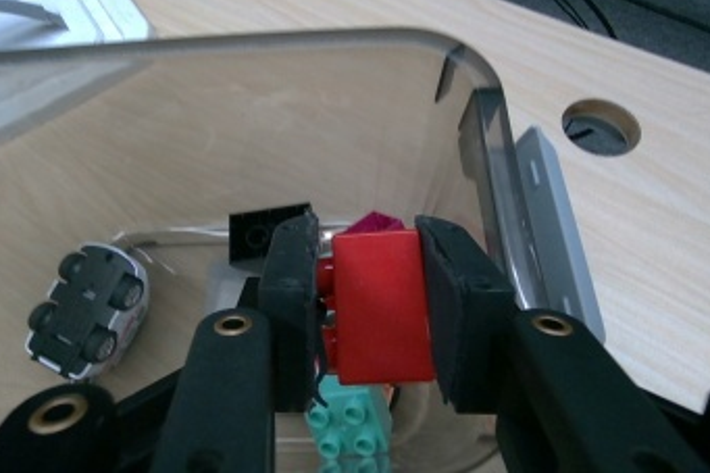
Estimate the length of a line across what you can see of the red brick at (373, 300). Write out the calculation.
Actual span ≈ 3.2 cm
Opposite edges: (367, 232), (381, 382)
Span in pixels = √((381 − 367)² + (382 − 232)²) = 151 px
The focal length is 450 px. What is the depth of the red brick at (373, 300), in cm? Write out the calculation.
Depth = focal length × actual span ÷ span in pixels = 450 × 3.2 ÷ 151 = 9.5 cm
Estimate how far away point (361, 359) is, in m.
0.09
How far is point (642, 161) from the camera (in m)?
0.29
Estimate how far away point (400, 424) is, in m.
0.23
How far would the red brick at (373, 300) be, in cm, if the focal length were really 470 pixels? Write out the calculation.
Depth = focal length × actual span ÷ span in pixels = 470 × 3.2 ÷ 151 = 10.0 cm
